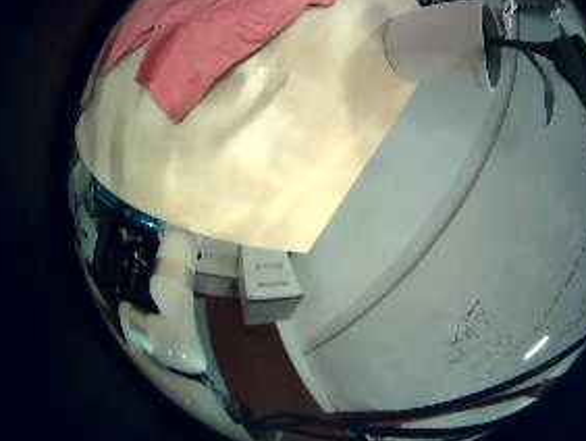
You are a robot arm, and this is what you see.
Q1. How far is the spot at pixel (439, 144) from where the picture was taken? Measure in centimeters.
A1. Maybe 44.1 centimeters.

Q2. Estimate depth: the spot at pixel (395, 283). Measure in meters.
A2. It's 0.643 meters away.

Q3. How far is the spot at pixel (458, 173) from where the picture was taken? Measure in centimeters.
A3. That's 38.4 centimeters.

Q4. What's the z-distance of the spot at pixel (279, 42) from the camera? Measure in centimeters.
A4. Maybe 15.0 centimeters.

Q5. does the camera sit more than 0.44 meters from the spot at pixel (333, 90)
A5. No.

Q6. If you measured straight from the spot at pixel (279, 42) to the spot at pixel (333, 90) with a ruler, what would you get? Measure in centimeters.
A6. roughly 13.0 centimeters

